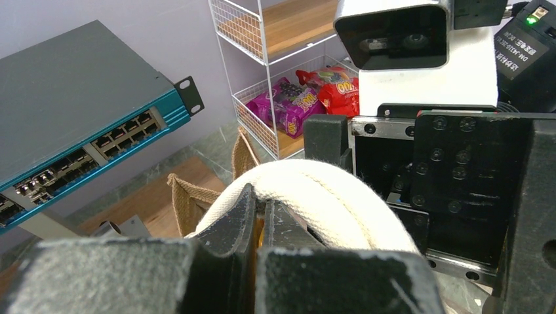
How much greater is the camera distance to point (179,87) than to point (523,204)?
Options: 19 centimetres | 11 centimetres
19 centimetres
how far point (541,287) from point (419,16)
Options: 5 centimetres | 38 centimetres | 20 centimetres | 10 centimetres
10 centimetres
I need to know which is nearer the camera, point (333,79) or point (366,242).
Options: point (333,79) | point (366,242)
point (366,242)
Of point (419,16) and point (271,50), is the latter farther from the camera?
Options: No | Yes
Yes
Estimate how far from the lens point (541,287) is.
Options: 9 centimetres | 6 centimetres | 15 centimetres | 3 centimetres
9 centimetres
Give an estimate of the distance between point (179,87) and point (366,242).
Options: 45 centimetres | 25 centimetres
25 centimetres
